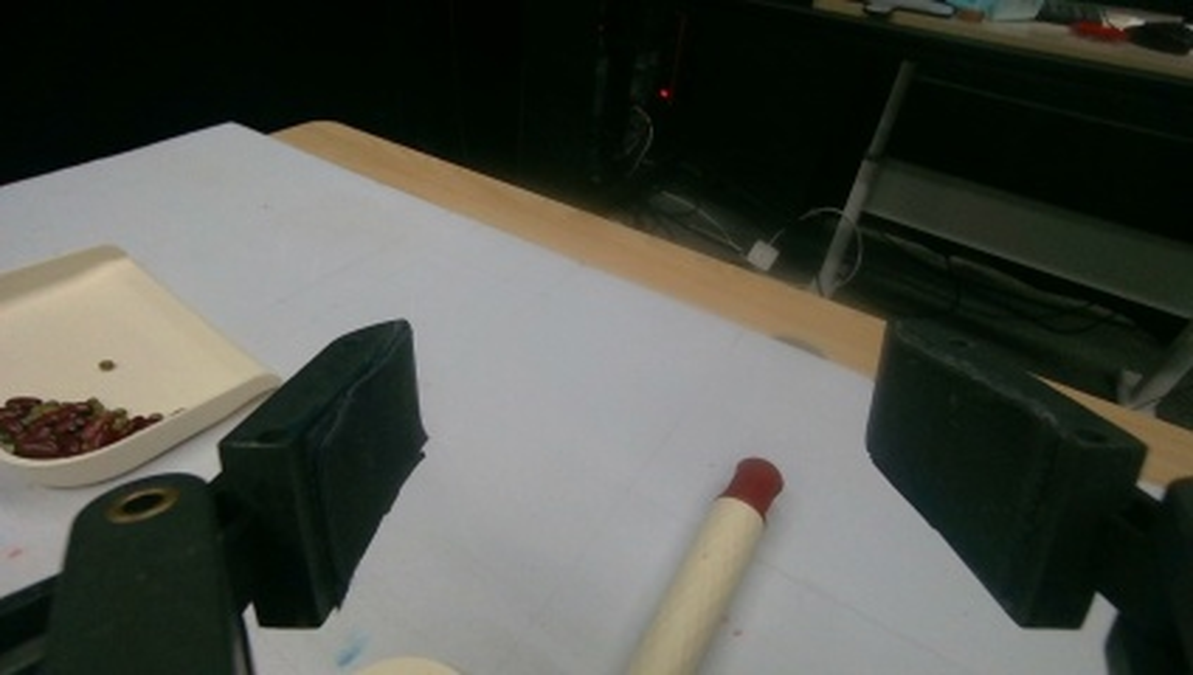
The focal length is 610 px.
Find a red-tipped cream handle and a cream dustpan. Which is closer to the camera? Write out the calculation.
Red-tipped cream handle: at (710, 563), depth ~ 22.8 cm
Cream dustpan: at (88, 322), depth ~ 33.7 cm
Depths: 22.8 < 33.7
Answer: red-tipped cream handle
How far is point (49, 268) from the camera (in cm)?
34.9
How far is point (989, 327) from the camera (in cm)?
161.2
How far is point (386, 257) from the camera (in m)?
0.412
